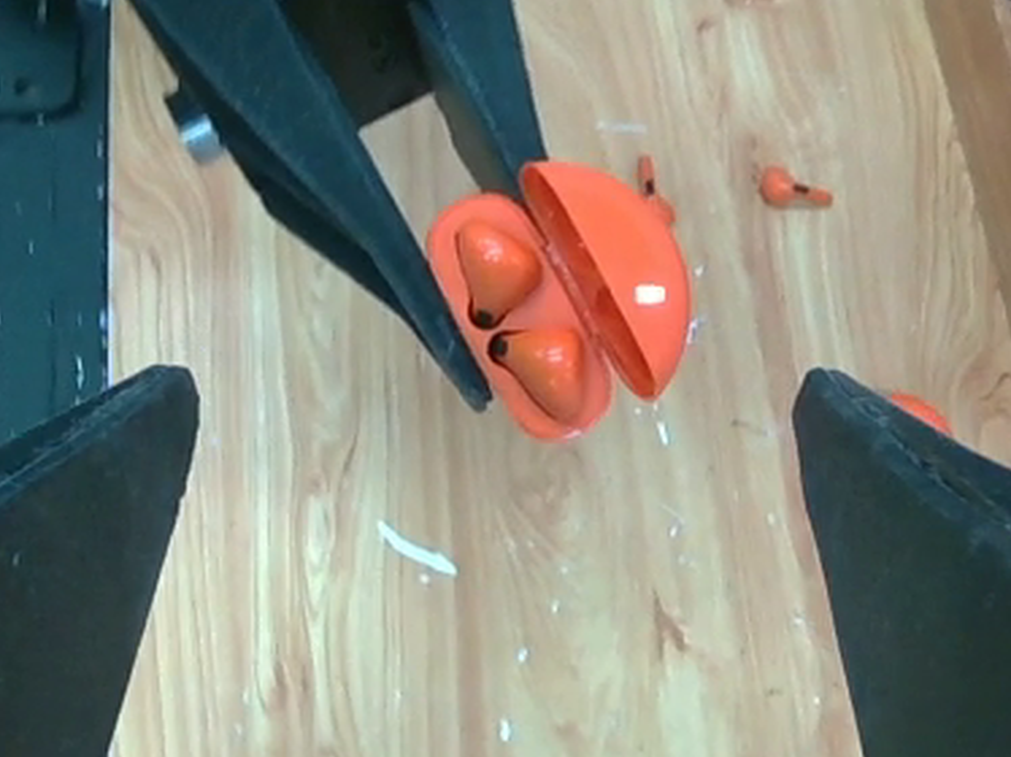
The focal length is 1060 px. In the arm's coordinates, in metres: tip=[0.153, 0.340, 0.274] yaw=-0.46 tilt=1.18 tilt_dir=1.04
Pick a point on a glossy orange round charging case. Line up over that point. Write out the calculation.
Glossy orange round charging case: pixel (604, 312)
Going straight down, the gripper lands at: (400, 520)
Error right in the image ≈ 0.022 m
Error up in the image ≈ 0.020 m
Image right, in the arm's axes = (cos(yaw), sin(yaw)) = (cos(-0.46), sin(-0.46)) = (0.896, -0.444)
Image up, in the arm's axes = (-sin(yaw), cos(yaw)) = (0.444, 0.896)
Move = error right × image right + error up × image up = 0.022 × (0.896, -0.444) + 0.020 × (0.444, 0.896) = (0.029, 0.008) m
Target = tip + move = (0.153, 0.340) + (0.029, 0.008) = (0.182, 0.348) m
Distance to move = √(0.029² + 0.008²) = 0.030 m
Lined up already (within 0.02 m)? 0.030 ≥ 0.02, so no
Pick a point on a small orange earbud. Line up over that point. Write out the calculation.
Small orange earbud: pixel (501, 266)
Going straight down, the gripper lands at: (400, 520)
Error right in the image ≈ 0.005 m
Error up in the image ≈ 0.028 m
Image right, in the arm's axes = (cos(yaw), sin(yaw)) = (cos(-0.46), sin(-0.46)) = (0.896, -0.444)
Image up, in the arm's axes = (-sin(yaw), cos(yaw)) = (0.444, 0.896)
Move = error right × image right + error up × image up = 0.005 × (0.896, -0.444) + 0.028 × (0.444, 0.896) = (0.017, 0.023) m
Target = tip + move = (0.153, 0.340) + (0.017, 0.023) = (0.170, 0.363) m
Distance to move = √(0.017² + 0.023²) = 0.029 m
Lined up already (within 0.02 m)? 0.029 ≥ 0.02, so no
